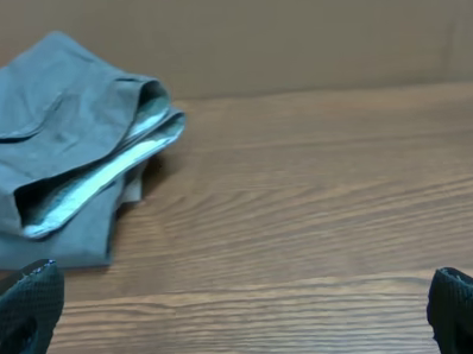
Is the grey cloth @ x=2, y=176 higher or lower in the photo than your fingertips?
Higher.
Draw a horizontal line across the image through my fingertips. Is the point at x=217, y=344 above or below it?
Below.
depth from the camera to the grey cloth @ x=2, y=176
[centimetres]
29.0cm.
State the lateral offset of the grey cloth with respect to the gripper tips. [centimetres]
Left: 18.6cm.
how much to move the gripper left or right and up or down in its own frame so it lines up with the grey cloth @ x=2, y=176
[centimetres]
Left: 18.6cm / down: 7.6cm.
